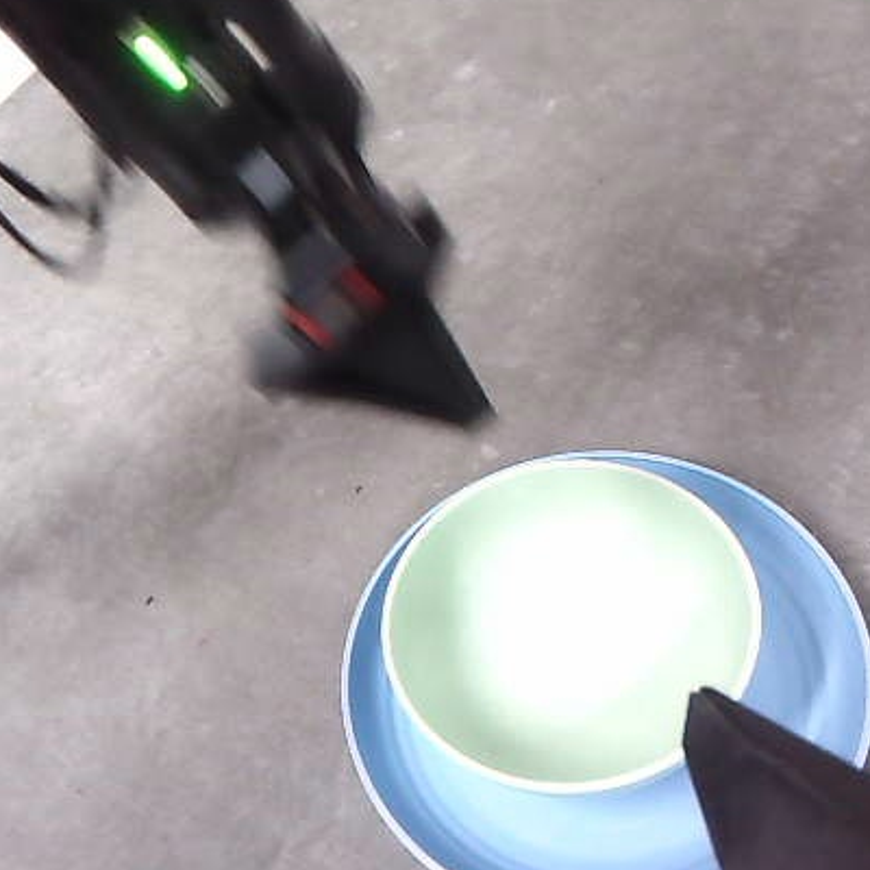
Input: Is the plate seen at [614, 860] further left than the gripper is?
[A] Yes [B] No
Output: B
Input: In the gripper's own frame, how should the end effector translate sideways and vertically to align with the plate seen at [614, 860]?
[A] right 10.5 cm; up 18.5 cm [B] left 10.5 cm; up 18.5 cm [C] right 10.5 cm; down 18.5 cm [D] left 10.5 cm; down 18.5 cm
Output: C
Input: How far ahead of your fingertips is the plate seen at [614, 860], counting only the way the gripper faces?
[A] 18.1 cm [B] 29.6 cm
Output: A
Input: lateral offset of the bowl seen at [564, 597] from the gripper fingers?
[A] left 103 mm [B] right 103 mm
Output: B
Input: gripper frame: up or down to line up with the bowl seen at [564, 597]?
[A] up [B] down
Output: B
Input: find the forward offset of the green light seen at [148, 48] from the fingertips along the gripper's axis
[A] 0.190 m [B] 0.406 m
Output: A
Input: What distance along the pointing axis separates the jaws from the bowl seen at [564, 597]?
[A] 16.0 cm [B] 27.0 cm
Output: B
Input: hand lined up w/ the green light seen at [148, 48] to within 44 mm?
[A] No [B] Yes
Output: A
